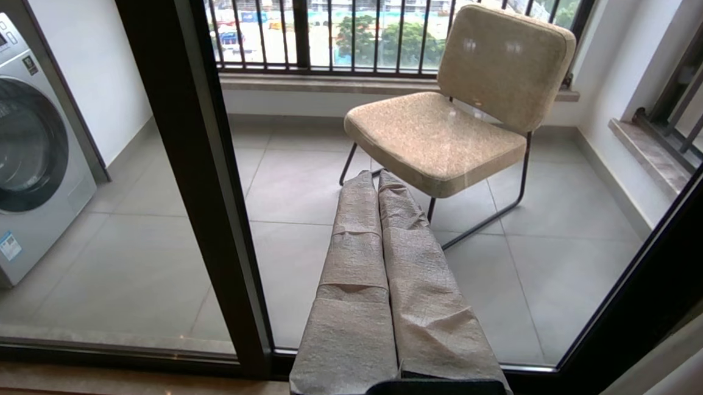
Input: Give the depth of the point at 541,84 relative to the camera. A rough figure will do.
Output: around 1.42 m
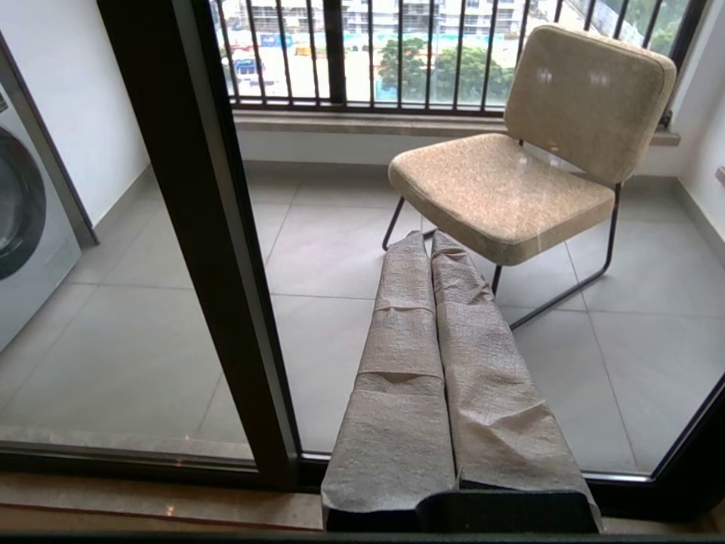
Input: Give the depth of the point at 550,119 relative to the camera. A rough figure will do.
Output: around 1.58 m
